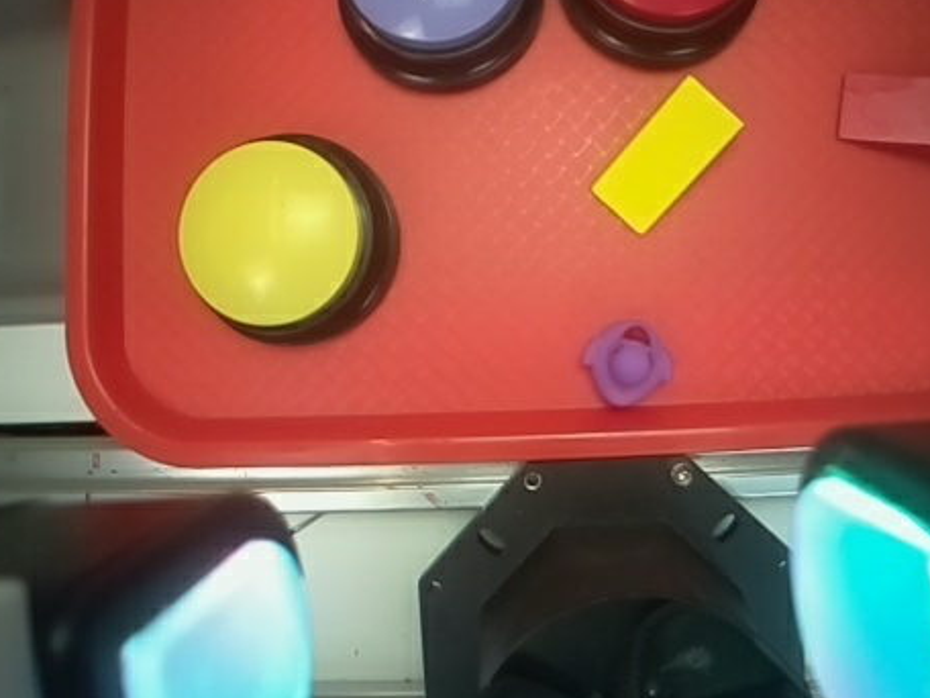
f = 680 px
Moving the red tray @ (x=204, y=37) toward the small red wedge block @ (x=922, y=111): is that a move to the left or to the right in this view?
right

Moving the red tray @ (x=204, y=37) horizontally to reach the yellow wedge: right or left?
right

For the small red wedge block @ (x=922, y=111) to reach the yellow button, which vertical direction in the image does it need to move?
down

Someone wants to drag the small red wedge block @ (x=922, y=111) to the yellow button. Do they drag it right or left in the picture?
left

